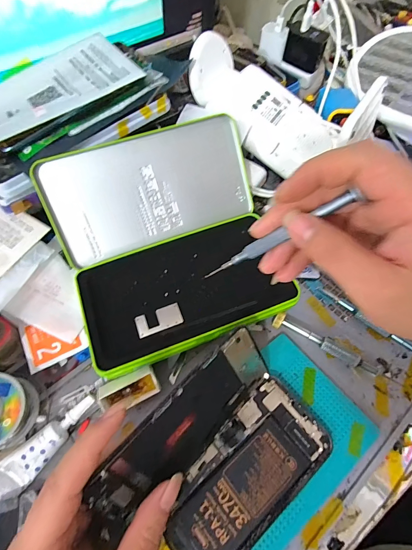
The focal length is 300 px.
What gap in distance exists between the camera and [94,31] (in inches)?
12.14

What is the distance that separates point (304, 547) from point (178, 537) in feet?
0.294

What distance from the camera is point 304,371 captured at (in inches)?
10.57

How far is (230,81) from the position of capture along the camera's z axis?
0.339 meters

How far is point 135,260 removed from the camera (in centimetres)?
29.4

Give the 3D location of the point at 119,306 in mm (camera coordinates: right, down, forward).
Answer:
(-78, 28, 271)

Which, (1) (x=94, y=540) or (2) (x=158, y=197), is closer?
(1) (x=94, y=540)

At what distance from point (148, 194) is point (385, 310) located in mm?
227

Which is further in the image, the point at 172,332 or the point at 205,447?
the point at 172,332

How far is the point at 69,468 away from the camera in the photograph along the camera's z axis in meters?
0.158

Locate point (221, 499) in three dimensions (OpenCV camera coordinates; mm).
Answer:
(12, 164, 221)

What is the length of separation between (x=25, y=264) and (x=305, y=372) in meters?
0.277

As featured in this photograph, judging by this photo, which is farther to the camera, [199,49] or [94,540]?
[199,49]

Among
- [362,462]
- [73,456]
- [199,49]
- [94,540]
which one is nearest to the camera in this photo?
[73,456]

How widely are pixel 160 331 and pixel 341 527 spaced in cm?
20.1

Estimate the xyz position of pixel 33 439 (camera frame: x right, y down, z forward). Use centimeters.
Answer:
(-13.3, 12.7, 23.4)

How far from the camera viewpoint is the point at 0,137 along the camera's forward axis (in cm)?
25.0

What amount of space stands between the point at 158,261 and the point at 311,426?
0.644 ft

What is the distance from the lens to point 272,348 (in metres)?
0.281

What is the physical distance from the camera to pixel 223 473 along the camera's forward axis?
0.229 m

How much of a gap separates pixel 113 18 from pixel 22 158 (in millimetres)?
181

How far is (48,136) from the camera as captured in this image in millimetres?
278

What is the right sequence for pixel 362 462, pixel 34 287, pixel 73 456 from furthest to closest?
pixel 34 287, pixel 362 462, pixel 73 456
